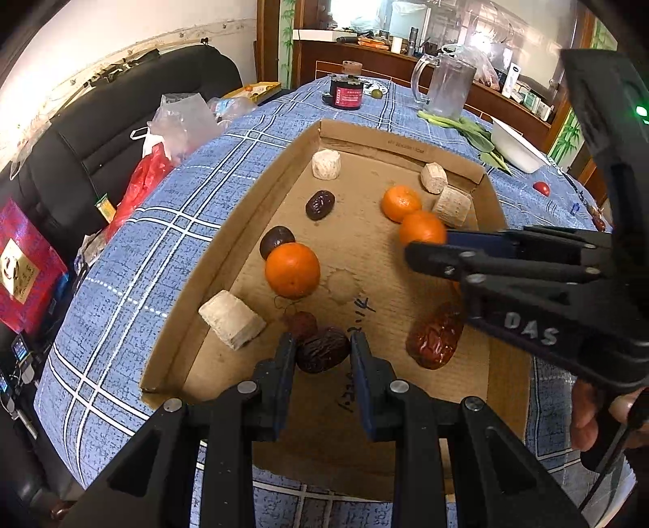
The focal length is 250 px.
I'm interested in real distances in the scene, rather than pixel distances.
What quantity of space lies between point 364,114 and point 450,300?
33.8 cm

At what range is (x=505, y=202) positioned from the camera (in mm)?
258

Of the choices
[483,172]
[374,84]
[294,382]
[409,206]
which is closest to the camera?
[294,382]

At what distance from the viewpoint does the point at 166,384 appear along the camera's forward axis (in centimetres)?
10.7

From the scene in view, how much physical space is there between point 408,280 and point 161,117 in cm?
70.2

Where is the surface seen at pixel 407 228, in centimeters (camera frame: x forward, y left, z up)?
(15.3, -5.4, 2.9)

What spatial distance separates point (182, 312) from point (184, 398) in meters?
0.05

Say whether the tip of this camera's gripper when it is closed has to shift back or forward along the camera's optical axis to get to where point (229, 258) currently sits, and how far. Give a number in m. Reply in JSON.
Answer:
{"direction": "forward", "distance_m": 0.025}

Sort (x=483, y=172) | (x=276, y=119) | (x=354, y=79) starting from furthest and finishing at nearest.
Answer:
1. (x=354, y=79)
2. (x=276, y=119)
3. (x=483, y=172)

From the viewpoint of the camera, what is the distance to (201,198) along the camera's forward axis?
203mm

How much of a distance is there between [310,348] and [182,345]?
0.07m

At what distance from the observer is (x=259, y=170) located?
0.789ft

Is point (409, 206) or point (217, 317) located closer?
point (217, 317)

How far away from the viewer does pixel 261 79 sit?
108.5 centimetres

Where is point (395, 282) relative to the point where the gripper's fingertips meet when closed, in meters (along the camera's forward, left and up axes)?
(0.042, -0.052, 0.028)

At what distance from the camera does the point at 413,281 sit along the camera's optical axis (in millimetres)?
174

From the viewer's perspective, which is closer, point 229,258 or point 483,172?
point 229,258

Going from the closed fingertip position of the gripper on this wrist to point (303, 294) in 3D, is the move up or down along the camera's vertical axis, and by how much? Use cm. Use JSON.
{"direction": "up", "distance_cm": 2.2}

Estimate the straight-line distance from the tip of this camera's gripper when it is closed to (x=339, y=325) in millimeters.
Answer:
23

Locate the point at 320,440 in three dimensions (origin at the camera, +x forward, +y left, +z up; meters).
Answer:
(0.114, 0.002, -0.090)

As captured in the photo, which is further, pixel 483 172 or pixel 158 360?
pixel 483 172

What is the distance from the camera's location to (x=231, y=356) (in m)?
0.14

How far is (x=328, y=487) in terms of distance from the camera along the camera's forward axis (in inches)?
2.90

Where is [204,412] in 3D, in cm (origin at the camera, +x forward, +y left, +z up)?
(6.5, 3.8, -4.5)

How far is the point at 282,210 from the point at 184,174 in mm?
123

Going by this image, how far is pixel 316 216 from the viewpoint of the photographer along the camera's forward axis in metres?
0.19

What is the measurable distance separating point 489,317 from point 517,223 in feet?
0.88
